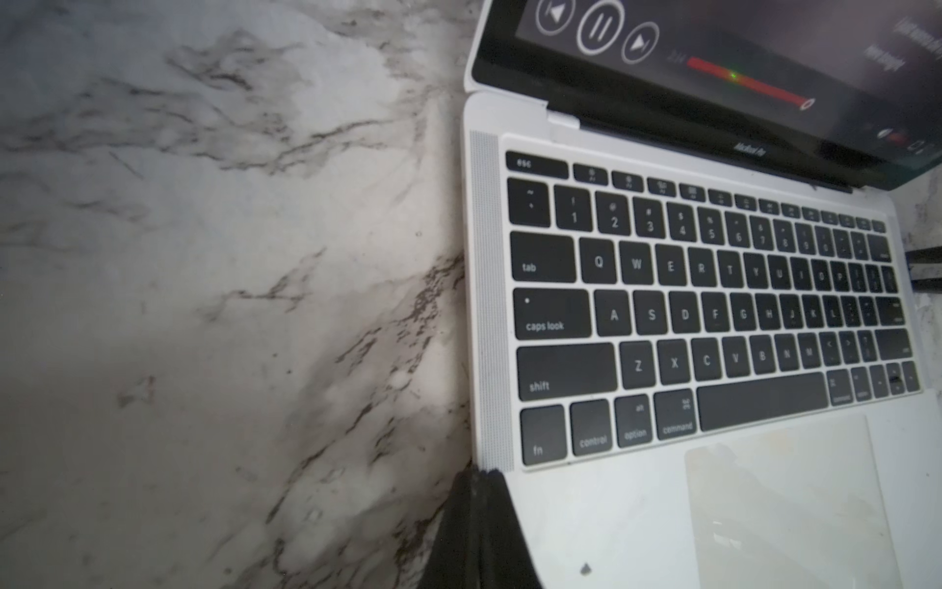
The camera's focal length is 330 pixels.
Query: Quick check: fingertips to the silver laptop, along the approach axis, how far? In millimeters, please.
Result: 36 mm.
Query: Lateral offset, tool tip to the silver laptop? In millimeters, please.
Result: 93 mm to the right.
